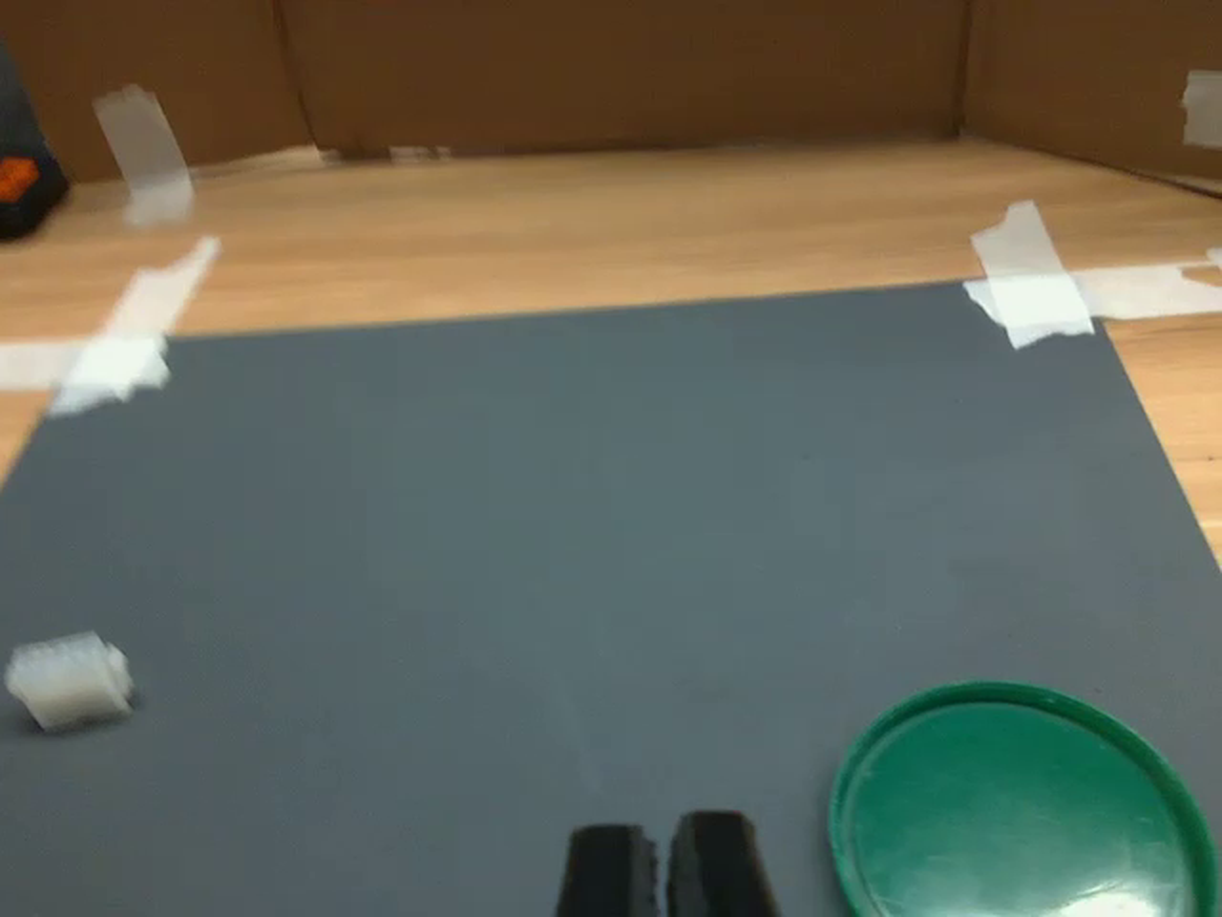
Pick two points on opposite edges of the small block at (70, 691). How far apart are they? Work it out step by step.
Actual size ≈ 2.7 cm
Opposite edges: (59, 639), (78, 725)
Size in pixels = √((78 − 59)² + (725 − 639)²) = 88 px
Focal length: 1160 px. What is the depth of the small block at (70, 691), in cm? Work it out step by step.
Distance = focal length × actual size ÷ size in pixels = 1160 × 2.7 ÷ 88 = 35.6 cm
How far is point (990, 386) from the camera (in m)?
0.41
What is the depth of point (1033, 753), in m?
0.30
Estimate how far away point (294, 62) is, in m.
0.56
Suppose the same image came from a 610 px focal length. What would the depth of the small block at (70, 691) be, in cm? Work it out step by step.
Distance = focal length × actual size ÷ size in pixels = 610 × 2.7 ÷ 88 = 18.7 cm
